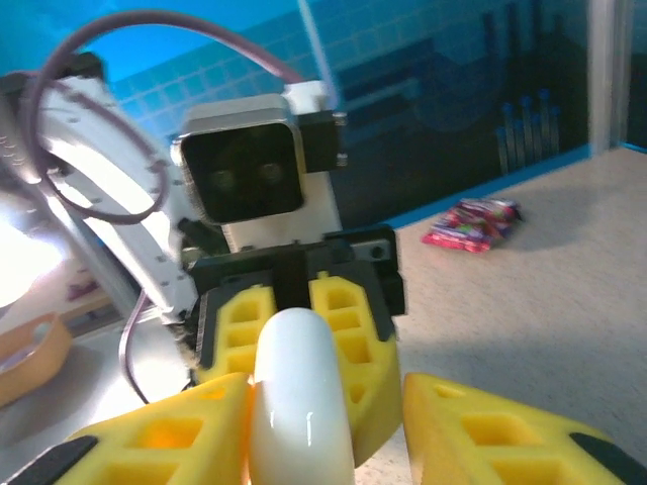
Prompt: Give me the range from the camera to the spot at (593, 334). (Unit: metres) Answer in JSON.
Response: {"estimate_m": 0.428}

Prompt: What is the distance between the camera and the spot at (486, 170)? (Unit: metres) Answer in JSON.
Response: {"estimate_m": 0.801}

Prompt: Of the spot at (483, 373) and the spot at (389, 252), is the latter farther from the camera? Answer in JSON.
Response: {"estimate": false}

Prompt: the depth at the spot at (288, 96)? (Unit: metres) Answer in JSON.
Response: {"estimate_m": 0.168}

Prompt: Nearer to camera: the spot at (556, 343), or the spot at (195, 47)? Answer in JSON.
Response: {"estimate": "spot at (556, 343)"}

